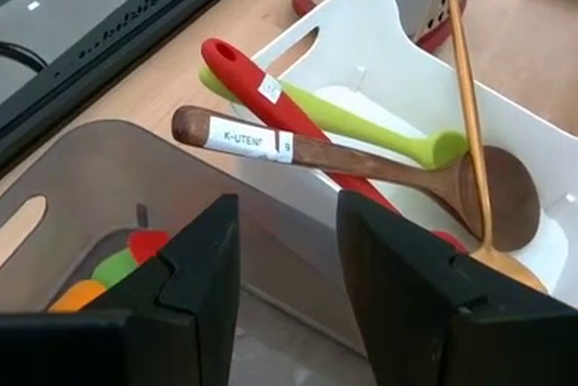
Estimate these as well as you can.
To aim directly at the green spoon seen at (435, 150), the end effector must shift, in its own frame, down.
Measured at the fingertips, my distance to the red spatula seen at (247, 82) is 3.5 in.
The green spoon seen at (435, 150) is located 7.1 in from the end effector's fingertips.
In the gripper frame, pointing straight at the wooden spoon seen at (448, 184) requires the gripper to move down.
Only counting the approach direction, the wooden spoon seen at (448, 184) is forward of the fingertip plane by 4.9 in.
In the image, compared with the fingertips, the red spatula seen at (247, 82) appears higher.
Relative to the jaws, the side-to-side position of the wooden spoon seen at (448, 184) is 3.8 in to the right.
